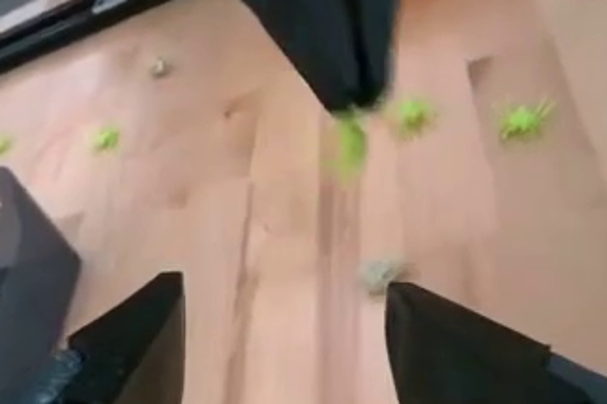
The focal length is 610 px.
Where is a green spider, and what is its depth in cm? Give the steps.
Location: (525, 120)
Edges: (501, 126), (548, 116)
Size in pixels = sqrt((548 - 501)^2 + (126 - 116)^2) = 48 px
Physical size: about 2.4 cm
Depth = focal length * physical size / size in pixels = 610 * 2.4 / 48 = 30.5 cm
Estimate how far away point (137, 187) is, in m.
0.45
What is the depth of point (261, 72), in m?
0.47
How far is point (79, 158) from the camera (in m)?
0.52
